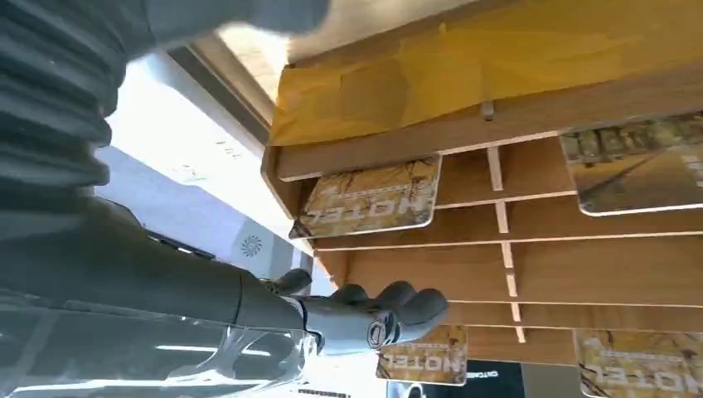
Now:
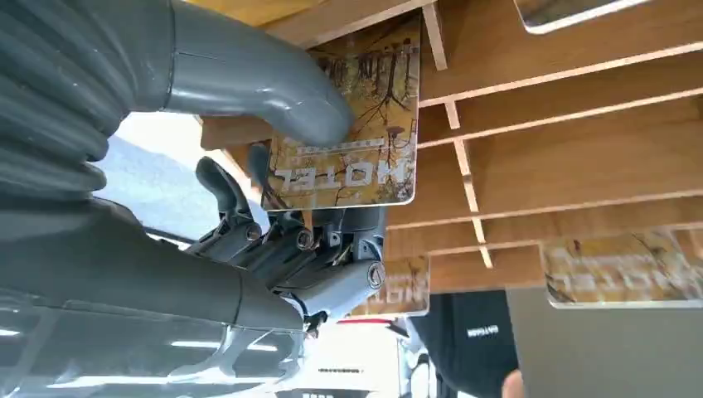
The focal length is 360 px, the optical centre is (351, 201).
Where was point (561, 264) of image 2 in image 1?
[594, 355]
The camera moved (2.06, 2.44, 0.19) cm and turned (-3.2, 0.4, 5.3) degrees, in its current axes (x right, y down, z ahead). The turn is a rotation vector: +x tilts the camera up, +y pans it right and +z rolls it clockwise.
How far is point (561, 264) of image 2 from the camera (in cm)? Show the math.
Same point in image 1: (594, 355)
Lens distortion: small
With the camera's turn undone = (594, 355) rotated by (3.2, -0.4, -5.3) degrees = (597, 309)
Shift in y = 309 - 264 = 45 px
Pixels from centre = 309 - 201 = 108 px
Depth = (focal length · move down - pixels from centre · move ahead) / shift = (360 · 2.44 - 108 · 0.19) / 45 = (878.4 - 20.52) / 45 = 857.88 / 45 = 19.1 cm
